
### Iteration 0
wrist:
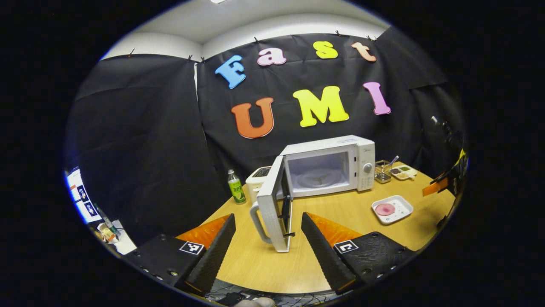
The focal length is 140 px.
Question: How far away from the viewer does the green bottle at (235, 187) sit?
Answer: about 60.7 cm


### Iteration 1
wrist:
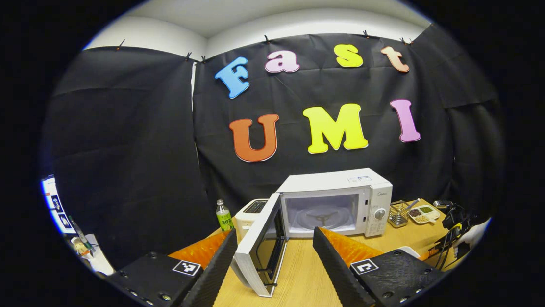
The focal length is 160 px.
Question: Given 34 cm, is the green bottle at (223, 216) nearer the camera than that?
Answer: no

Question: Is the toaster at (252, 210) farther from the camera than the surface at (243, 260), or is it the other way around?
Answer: the toaster at (252, 210)


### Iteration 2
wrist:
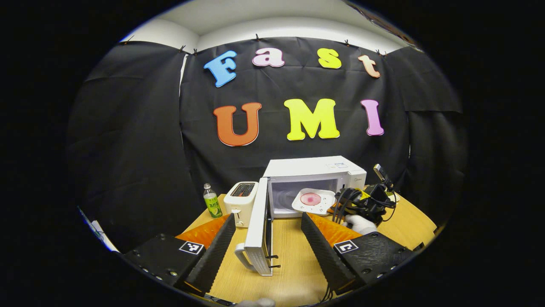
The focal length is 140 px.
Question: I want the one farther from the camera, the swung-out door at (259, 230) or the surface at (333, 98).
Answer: the surface at (333, 98)

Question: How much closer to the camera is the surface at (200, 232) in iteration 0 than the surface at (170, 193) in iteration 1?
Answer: 62.8 cm

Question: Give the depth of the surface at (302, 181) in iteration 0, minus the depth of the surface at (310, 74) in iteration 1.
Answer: -16.3 cm


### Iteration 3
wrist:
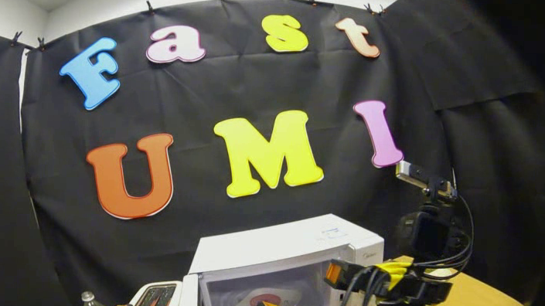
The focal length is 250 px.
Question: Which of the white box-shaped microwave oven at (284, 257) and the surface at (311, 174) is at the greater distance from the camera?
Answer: the surface at (311, 174)

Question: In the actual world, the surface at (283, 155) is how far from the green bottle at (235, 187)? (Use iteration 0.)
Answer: about 28.2 cm


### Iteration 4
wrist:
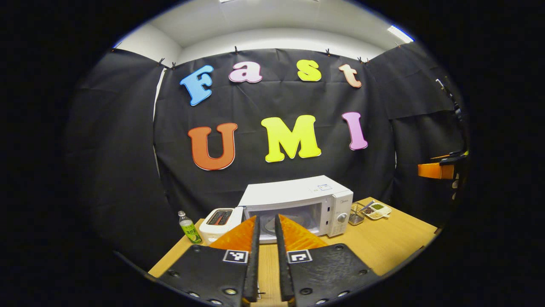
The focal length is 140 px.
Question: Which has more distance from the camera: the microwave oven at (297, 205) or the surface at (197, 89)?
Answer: the surface at (197, 89)

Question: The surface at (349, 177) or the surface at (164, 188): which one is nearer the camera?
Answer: the surface at (164, 188)

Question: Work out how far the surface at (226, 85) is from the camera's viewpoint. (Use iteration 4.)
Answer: about 73.2 cm

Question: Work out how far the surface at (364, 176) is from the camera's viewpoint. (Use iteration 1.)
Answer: about 51.3 cm

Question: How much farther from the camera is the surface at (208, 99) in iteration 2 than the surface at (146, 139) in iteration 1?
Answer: 10.7 cm

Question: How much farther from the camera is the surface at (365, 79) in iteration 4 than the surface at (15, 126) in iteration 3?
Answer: 23.4 cm

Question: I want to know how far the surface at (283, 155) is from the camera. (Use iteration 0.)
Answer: about 52.7 cm

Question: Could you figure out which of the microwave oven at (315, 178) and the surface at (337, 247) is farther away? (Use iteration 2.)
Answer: the microwave oven at (315, 178)

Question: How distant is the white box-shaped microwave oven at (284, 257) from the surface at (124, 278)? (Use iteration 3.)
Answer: about 57.4 cm

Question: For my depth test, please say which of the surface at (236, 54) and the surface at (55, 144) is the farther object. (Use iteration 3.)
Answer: the surface at (236, 54)

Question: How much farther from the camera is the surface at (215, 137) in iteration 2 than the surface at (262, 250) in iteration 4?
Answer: 38.3 cm

